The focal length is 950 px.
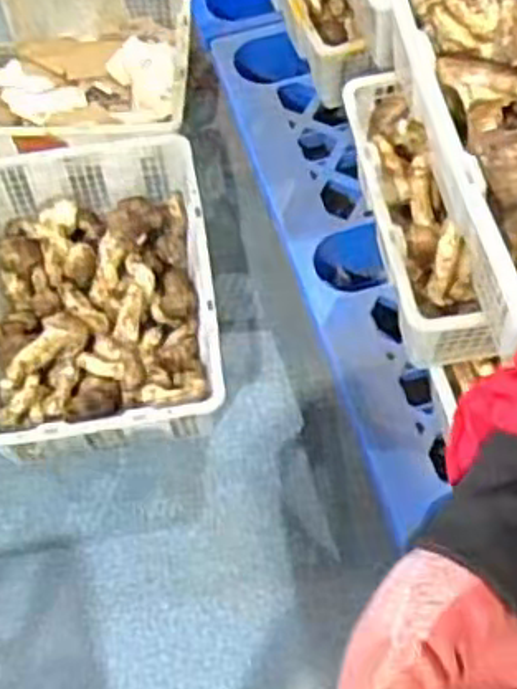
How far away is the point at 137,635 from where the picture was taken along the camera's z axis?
130.5 centimetres

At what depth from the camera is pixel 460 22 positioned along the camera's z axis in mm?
949

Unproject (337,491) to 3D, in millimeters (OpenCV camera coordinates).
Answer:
(112, 204, 1359)

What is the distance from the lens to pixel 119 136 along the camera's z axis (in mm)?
1471

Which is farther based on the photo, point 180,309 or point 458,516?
point 180,309

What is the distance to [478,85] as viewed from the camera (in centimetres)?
92.5

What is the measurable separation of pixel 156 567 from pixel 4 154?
670 mm

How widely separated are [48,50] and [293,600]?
3.387 ft

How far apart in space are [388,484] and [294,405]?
0.231 meters

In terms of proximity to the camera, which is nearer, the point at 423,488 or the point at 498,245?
the point at 498,245

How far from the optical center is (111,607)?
1323 mm

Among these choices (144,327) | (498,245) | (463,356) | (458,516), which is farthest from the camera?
(144,327)

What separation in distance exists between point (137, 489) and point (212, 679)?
0.270 m

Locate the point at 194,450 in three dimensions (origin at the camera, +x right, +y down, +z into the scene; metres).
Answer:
(-0.093, 0.150, 1.395)

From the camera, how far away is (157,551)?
134.9 cm

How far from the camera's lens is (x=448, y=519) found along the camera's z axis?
353 mm

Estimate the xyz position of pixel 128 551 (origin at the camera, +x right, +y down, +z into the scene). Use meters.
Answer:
(-0.179, 0.282, 1.350)

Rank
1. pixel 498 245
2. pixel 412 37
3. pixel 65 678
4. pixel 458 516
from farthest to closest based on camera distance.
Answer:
pixel 65 678 > pixel 412 37 > pixel 498 245 > pixel 458 516

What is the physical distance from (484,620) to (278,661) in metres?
1.014

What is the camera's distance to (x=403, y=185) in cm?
110.9

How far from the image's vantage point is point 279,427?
4.571ft

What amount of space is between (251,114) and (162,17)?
1.013ft

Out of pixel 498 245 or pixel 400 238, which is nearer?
pixel 498 245
